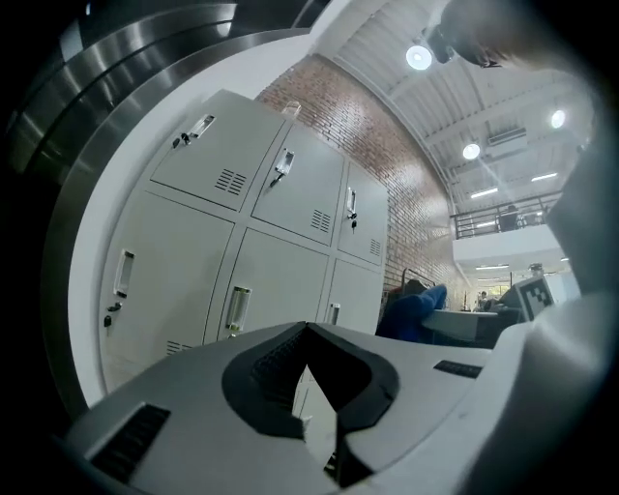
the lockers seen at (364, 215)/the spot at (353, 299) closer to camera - the spot at (353, 299)
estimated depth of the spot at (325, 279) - 0.443 m
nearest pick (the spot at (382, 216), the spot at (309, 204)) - the spot at (309, 204)
